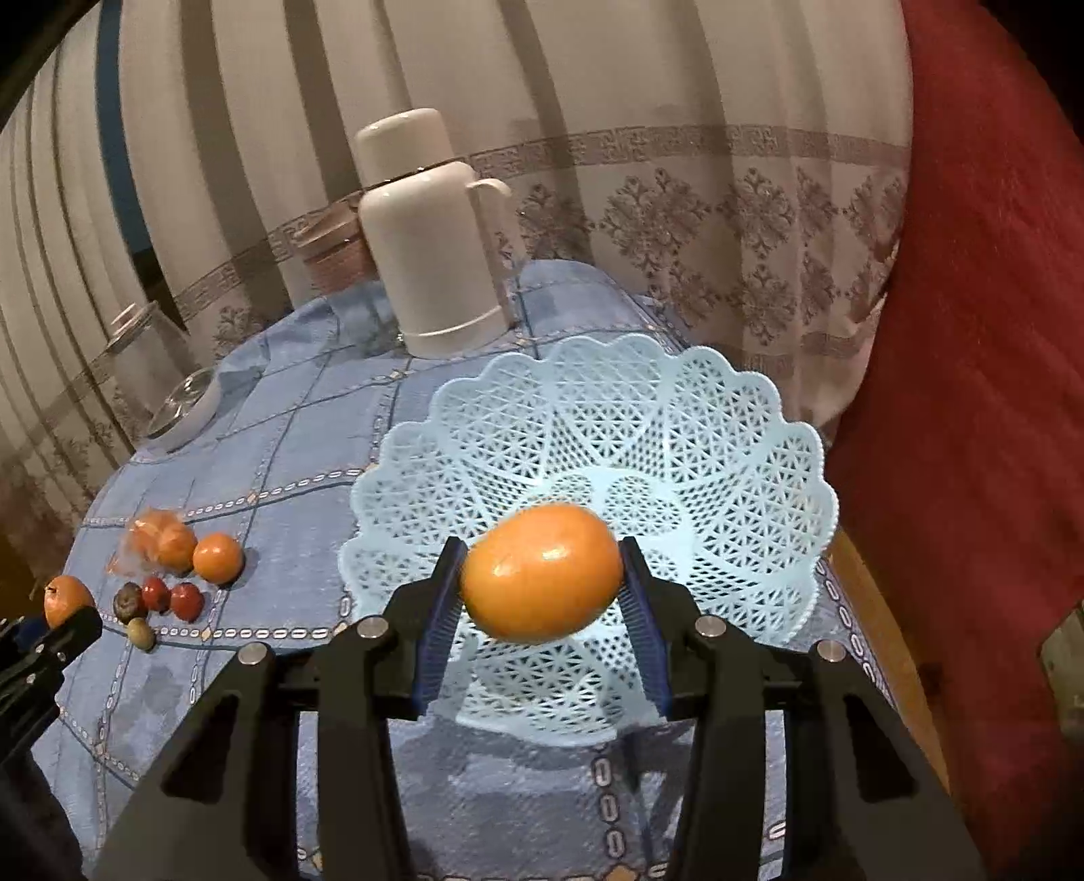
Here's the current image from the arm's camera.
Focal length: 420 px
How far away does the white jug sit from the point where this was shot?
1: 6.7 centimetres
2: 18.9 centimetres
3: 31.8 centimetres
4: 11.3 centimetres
3: 31.8 centimetres
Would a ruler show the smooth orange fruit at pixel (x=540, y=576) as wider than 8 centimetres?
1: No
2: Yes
1: No
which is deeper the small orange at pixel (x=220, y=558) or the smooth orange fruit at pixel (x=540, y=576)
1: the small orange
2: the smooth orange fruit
1: the small orange
